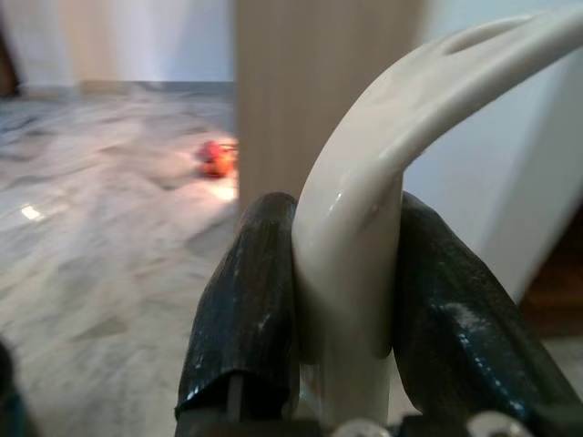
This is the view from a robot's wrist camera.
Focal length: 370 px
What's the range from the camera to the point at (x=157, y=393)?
Depth: 81.8 centimeters.

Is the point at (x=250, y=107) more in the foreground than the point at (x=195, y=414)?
no

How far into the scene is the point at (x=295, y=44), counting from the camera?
Approximately 84.5 centimeters.

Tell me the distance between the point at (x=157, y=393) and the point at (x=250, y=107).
Around 69.7 centimeters.

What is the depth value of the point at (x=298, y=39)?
Close to 84.0 centimeters.

